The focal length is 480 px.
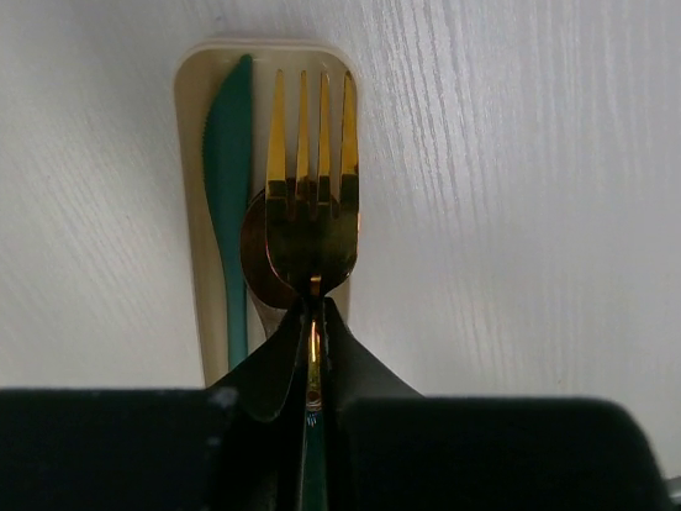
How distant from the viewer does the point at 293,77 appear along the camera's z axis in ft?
0.457

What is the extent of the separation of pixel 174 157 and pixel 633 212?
0.545 feet

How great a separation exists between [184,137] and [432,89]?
7.8 centimetres

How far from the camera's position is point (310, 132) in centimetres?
14.5

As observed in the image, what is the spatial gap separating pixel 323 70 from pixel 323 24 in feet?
0.043

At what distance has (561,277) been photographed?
19.4 cm

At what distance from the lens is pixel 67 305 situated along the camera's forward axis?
174mm

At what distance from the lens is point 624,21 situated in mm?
149

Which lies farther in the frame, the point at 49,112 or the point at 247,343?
the point at 247,343

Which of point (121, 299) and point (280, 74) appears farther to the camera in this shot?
point (121, 299)

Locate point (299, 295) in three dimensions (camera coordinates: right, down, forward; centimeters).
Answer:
(-1.3, 1.2, 14.9)

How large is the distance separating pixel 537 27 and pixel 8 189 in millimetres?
174

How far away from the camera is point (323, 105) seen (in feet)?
0.456

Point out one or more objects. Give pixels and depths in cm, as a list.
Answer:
- gold fork (313, 191): 14.5 cm

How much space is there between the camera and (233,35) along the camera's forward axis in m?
0.137

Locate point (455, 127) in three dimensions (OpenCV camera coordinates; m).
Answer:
(0.037, -0.042, 0.158)

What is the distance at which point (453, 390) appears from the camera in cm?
21.6

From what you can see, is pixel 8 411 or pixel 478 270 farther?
pixel 478 270
